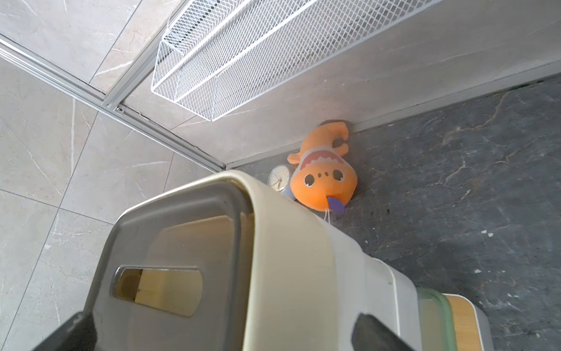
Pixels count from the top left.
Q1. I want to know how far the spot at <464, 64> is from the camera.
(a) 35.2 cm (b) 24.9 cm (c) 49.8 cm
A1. c

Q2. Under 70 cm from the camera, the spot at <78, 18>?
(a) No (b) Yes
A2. b

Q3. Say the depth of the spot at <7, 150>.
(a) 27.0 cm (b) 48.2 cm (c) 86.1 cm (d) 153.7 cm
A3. b

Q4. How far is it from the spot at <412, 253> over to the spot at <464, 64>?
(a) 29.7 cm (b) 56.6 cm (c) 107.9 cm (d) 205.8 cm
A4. a

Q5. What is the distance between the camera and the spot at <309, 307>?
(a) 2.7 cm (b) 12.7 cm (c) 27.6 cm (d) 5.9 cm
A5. b

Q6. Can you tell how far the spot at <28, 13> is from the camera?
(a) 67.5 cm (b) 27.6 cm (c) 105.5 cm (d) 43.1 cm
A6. d

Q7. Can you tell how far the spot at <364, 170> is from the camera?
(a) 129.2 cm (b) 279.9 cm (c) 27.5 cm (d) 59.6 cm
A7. d

